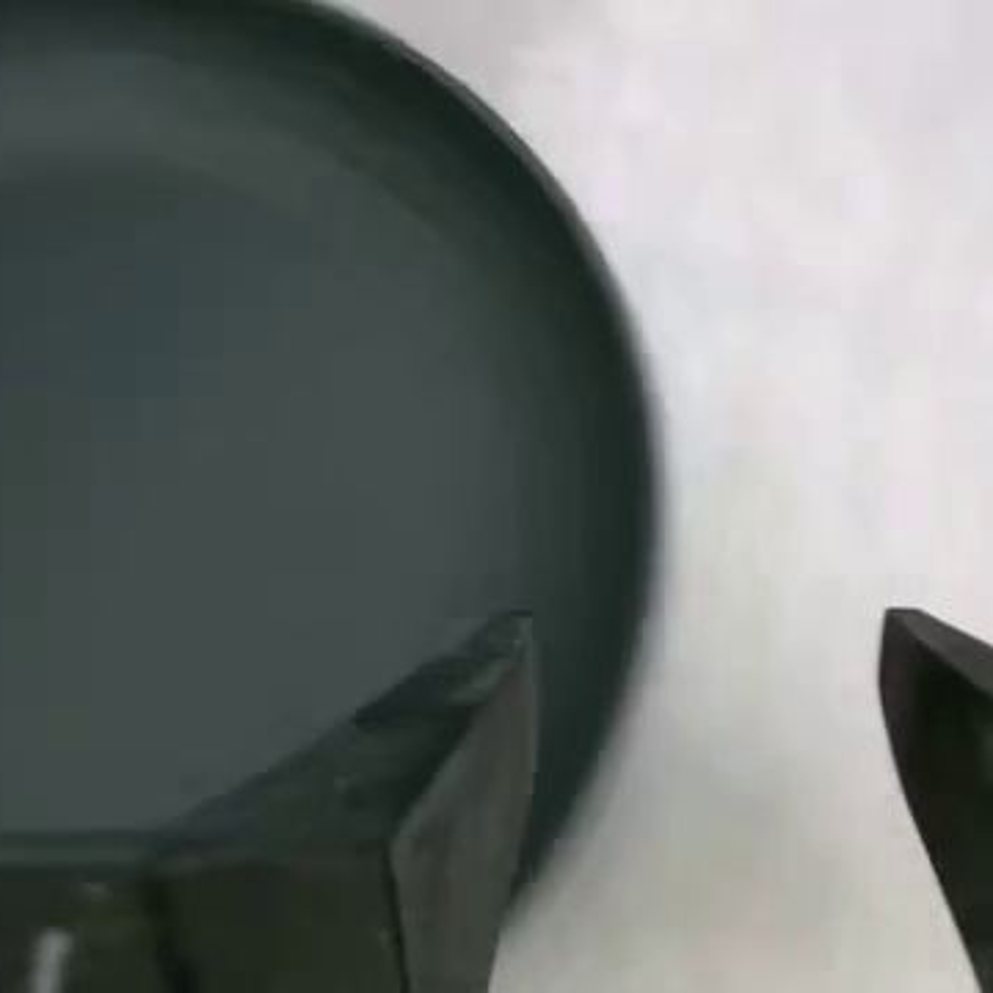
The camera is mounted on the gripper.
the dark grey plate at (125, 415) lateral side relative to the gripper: left
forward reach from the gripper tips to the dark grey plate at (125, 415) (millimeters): 54
